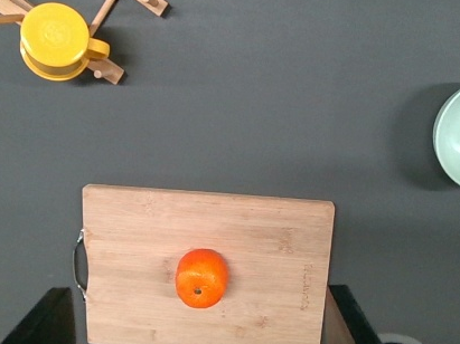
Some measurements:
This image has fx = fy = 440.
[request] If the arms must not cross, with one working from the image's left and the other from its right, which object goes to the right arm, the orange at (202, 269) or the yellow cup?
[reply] the orange
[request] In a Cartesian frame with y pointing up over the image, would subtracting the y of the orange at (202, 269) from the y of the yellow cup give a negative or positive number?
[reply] positive
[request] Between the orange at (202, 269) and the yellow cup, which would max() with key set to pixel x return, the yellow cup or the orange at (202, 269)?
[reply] the orange
